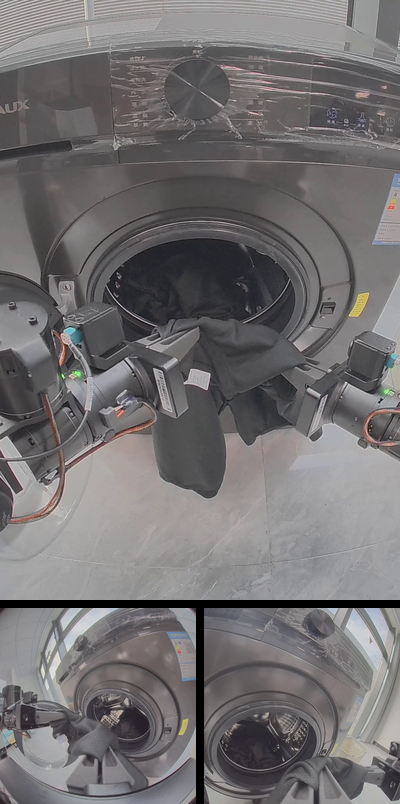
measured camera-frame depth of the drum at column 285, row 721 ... 558 mm.
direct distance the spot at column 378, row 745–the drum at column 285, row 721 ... 2293 mm.
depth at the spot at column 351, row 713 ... 311 mm.
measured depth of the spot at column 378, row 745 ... 1578 mm.
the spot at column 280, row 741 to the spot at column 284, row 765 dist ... 227 mm.
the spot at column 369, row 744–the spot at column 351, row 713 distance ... 2037 mm.
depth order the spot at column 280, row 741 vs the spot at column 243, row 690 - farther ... The spot at column 280, row 741.
